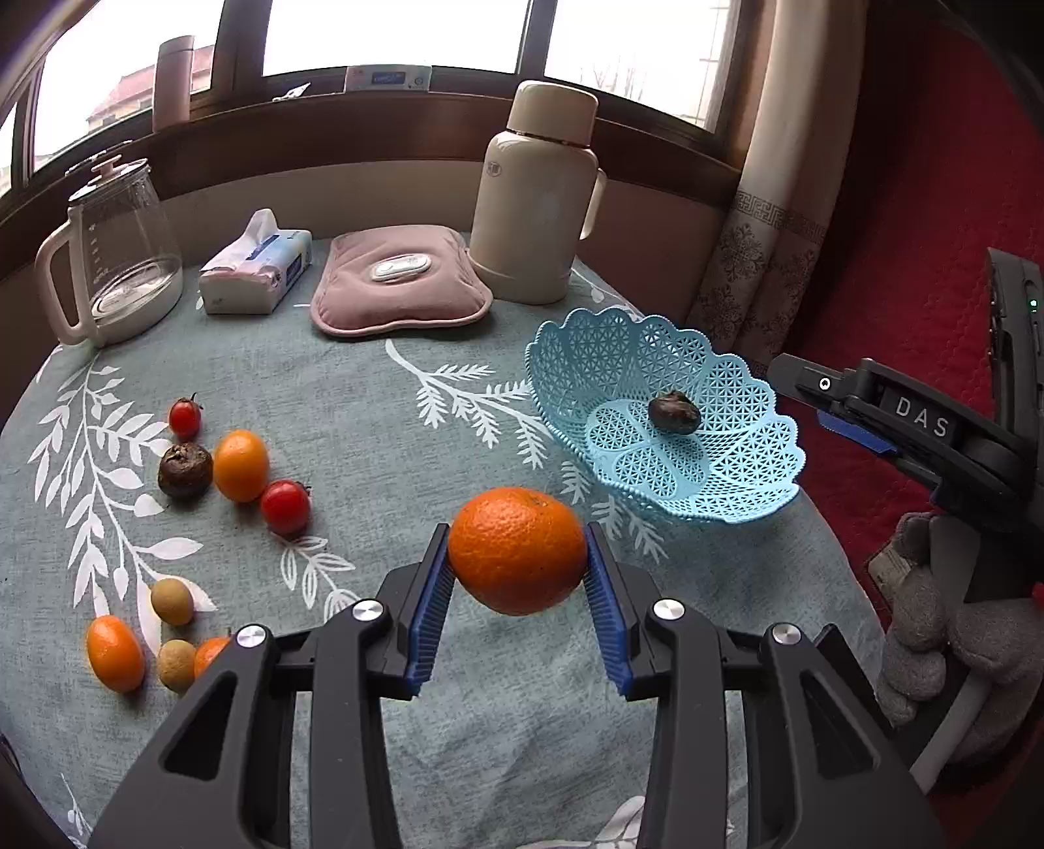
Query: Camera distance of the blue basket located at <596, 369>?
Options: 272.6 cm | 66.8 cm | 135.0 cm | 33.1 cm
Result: 33.1 cm
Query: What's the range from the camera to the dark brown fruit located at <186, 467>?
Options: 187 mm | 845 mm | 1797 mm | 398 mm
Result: 187 mm
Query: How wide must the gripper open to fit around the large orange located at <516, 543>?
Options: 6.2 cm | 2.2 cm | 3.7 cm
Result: 3.7 cm
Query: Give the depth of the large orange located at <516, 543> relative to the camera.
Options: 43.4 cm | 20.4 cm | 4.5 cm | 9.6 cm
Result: 9.6 cm
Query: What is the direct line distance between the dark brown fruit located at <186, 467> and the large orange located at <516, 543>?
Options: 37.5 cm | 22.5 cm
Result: 22.5 cm
